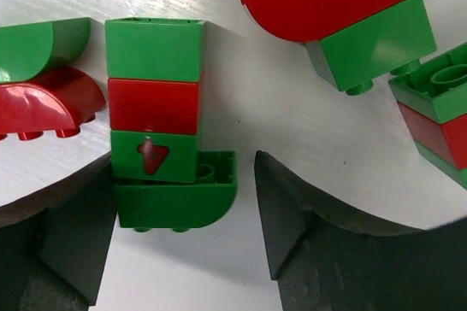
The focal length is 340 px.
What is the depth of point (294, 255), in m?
0.088
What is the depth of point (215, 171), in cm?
13.7
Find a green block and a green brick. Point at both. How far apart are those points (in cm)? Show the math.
Green block: pixel (9, 54), depth ≈ 11.3 cm
Green brick: pixel (387, 42), depth ≈ 10.3 cm
Difference in the image plane ≈ 12.3 cm
Depth difference = 11.3 − 10.3 = 1.0 cm
Distance = √(difference in the image plane² + depth difference²) = √(12.3² + 1.0²) = 12.3 cm
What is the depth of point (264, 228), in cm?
12.7
